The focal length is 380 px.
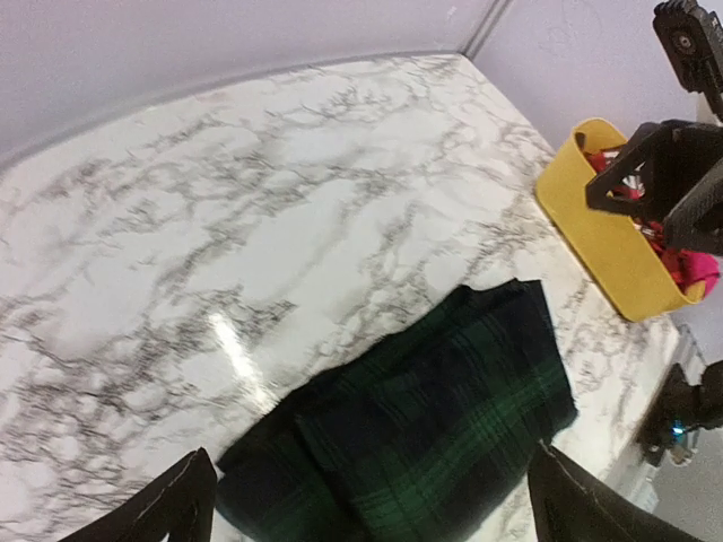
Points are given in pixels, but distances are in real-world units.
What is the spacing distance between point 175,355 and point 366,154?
32.4cm

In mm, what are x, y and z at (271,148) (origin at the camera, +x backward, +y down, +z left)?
(-425, -154, 115)

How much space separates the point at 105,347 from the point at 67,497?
142 mm

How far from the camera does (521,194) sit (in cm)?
52.9

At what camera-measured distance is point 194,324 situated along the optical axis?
0.318 meters

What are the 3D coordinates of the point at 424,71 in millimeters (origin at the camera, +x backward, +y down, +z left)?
(-596, -362, -97)

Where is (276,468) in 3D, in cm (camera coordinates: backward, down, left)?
(-24.5, 13.6, 6.6)

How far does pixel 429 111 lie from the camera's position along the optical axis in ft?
1.793

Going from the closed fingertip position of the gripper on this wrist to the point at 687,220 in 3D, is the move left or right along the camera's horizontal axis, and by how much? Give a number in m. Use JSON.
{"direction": "right", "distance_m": 0.163}

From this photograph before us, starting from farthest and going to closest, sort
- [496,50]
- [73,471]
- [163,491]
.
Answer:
[496,50] > [73,471] > [163,491]

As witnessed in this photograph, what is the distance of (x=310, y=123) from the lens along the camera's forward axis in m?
0.459

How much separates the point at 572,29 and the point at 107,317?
0.820 meters

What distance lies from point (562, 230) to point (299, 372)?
423mm

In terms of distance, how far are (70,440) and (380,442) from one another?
265mm

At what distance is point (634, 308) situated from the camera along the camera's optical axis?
463mm

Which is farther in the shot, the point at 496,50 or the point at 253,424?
the point at 496,50

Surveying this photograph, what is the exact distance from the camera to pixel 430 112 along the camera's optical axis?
54.6 centimetres

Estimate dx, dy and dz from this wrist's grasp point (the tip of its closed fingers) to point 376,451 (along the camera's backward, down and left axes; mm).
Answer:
(-151, 65, -5)

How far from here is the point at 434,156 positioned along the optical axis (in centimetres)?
50.2

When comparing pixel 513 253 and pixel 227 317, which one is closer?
pixel 227 317

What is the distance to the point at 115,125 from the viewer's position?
0.373 metres

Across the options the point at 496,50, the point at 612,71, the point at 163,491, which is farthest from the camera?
the point at 496,50

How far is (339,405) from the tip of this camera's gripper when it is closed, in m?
0.166

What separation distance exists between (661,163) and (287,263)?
0.332 meters

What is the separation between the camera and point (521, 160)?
0.567m

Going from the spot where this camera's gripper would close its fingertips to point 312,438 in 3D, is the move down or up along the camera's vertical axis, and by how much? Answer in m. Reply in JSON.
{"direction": "down", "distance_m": 0.058}

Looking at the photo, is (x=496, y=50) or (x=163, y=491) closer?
(x=163, y=491)
